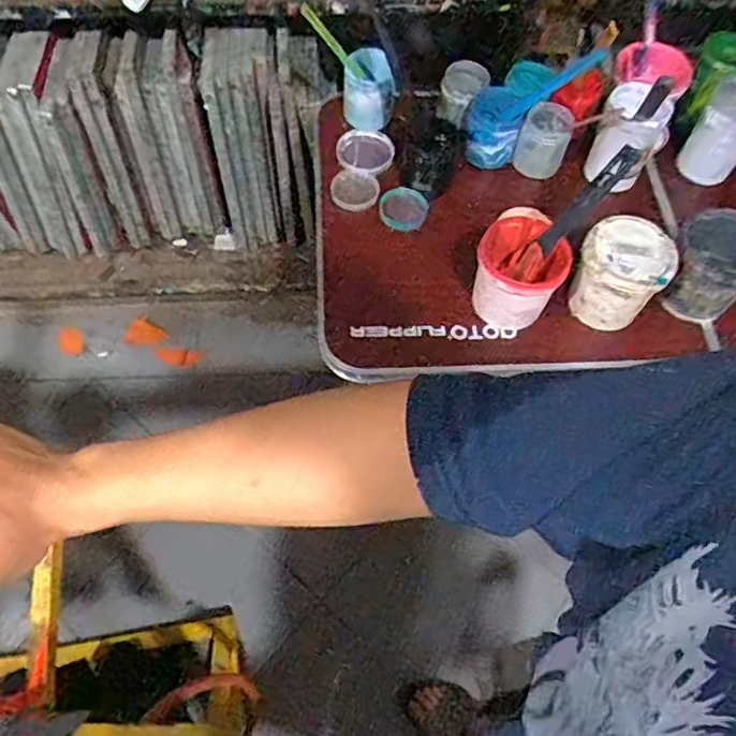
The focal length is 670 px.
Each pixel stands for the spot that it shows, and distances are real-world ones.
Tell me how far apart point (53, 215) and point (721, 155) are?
144.0cm

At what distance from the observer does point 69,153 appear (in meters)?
1.447

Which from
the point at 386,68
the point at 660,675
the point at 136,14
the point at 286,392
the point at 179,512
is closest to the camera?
the point at 660,675

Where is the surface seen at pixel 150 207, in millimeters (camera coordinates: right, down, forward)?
(-542, -400, 1662)

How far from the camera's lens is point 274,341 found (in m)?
1.856

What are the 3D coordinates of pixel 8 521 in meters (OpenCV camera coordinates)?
(-0.214, 0.092, 0.397)

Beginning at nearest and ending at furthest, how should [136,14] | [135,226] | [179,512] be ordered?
1. [179,512]
2. [136,14]
3. [135,226]

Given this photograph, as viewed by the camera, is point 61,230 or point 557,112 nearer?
point 557,112

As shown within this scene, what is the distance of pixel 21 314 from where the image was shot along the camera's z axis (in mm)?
1729

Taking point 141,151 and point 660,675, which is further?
point 141,151

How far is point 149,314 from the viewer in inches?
70.97

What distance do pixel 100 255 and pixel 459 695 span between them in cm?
134.3

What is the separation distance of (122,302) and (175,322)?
0.145 m

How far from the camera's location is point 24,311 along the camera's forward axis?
1.727m

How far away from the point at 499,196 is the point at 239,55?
62.0 cm

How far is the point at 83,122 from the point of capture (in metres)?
1.414

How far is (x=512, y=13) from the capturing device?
1.369m

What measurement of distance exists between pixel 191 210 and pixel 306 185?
317 millimetres

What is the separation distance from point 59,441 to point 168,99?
0.975 metres

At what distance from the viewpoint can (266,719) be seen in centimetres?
139.1

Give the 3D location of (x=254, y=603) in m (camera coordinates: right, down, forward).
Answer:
(-0.259, 0.539, 1.526)

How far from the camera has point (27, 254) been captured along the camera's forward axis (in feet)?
5.648

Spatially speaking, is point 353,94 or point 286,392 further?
point 286,392
